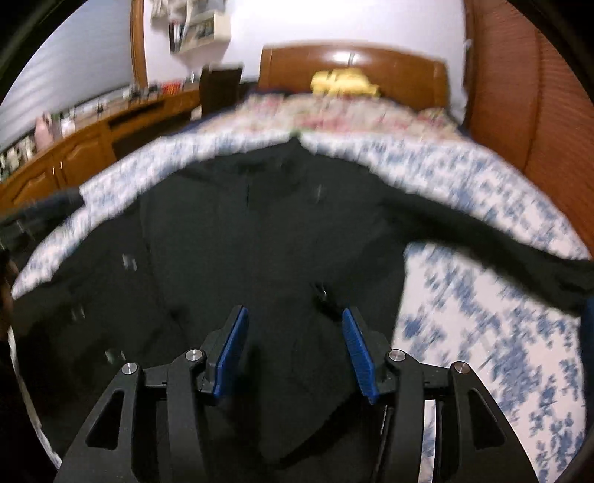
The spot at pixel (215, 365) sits 7.0 cm from the camera.
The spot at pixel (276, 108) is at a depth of 119.9 cm.
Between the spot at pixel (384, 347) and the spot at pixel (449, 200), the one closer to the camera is the spot at pixel (384, 347).
